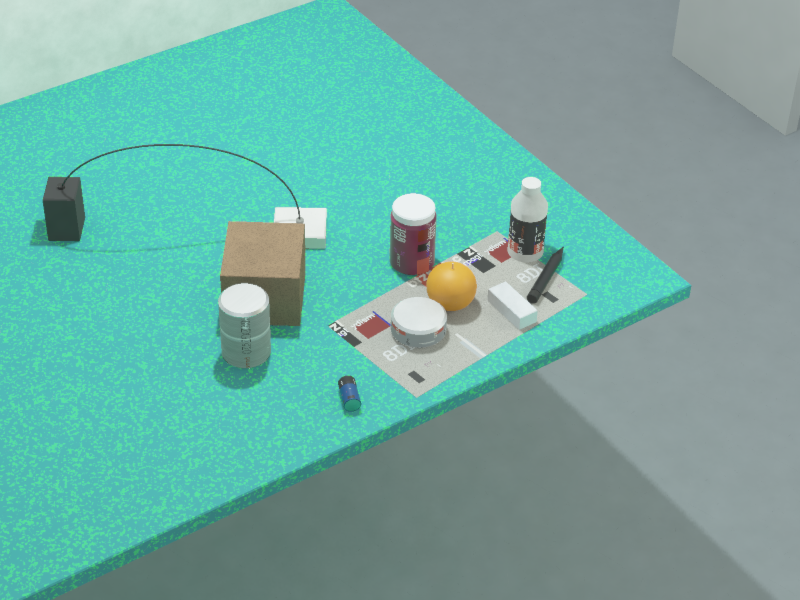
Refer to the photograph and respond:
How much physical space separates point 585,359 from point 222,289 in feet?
4.422

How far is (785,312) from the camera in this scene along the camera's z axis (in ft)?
12.689

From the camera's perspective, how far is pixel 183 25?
3.182 m

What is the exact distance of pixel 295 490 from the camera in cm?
343.1

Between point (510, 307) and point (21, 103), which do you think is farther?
point (21, 103)

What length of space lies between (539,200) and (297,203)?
390 mm

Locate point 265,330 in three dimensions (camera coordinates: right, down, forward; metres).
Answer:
(-0.197, 0.045, 2.519)

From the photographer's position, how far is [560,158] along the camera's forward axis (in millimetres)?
4288

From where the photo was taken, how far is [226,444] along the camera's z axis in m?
2.433

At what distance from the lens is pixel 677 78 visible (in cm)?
456.8

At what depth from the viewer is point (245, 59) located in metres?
3.172

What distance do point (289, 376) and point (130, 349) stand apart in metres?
0.247

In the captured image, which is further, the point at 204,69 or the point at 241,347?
the point at 204,69

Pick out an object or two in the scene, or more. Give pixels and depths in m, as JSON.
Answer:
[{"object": "marker", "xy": [545, 276], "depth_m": 2.695}, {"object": "jar", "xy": [413, 234], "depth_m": 2.656}]

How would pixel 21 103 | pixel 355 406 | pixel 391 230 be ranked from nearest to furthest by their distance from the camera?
pixel 355 406
pixel 391 230
pixel 21 103

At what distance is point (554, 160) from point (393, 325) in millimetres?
1781

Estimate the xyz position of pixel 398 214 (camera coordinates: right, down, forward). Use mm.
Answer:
(-2, -132, 2649)

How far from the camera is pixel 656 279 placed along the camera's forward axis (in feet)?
8.938
